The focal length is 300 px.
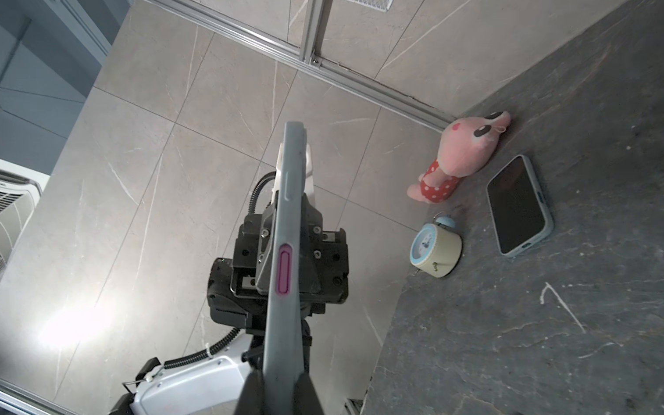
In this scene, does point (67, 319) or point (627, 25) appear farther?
point (67, 319)

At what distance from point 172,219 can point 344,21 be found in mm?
602

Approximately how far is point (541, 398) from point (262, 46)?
851 mm

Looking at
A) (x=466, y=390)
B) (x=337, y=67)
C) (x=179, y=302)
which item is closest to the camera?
(x=466, y=390)

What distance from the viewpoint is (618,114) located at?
0.414 meters

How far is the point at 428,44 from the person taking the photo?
0.674m

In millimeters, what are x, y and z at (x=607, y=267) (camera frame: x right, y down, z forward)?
(268, 57, 348)

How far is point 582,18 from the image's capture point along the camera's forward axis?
535mm

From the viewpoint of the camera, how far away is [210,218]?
0.726 metres

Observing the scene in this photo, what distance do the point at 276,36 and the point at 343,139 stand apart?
1.024 ft

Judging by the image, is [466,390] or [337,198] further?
[337,198]

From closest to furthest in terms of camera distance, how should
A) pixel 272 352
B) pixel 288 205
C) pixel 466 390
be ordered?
pixel 272 352 < pixel 288 205 < pixel 466 390

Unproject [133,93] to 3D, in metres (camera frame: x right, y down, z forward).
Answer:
(-0.535, -0.291, 0.722)

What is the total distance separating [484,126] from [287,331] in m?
0.565

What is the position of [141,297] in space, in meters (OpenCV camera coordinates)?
(-0.482, 0.213, 0.664)

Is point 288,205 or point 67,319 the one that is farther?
point 67,319

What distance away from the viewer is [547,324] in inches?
14.80

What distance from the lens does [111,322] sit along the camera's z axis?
2.103 feet

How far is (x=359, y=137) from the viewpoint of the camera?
2.761ft

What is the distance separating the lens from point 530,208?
457mm

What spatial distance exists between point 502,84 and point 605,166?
1.177 ft

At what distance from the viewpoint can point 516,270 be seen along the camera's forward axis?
1.468ft

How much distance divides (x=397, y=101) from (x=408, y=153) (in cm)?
13.4
